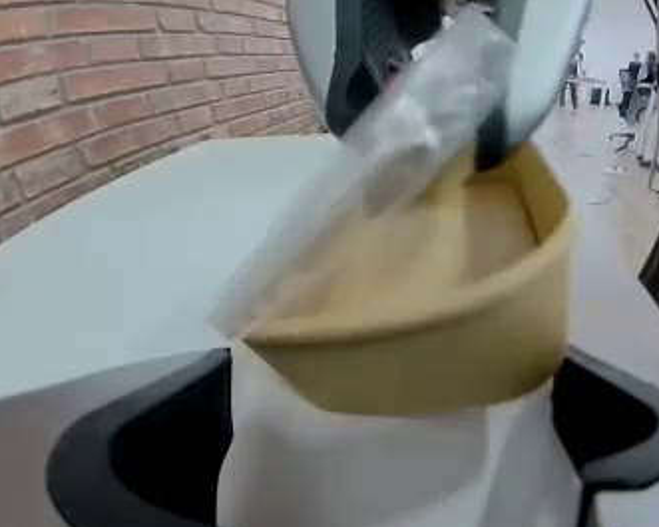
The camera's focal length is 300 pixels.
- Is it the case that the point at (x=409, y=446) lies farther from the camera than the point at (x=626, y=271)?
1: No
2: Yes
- 1
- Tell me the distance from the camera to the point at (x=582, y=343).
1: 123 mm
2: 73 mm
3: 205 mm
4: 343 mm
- 1
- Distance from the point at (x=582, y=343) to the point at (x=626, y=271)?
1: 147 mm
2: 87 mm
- 2
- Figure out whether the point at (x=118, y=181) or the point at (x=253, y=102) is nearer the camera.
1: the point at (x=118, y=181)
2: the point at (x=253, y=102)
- 1
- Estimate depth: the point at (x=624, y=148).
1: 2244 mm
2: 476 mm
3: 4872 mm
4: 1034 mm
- 1
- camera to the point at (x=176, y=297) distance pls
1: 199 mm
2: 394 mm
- 1
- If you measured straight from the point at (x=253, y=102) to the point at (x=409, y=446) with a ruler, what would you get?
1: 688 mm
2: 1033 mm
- 2
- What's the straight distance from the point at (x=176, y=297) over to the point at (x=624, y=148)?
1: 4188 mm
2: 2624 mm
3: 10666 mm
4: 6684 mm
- 1
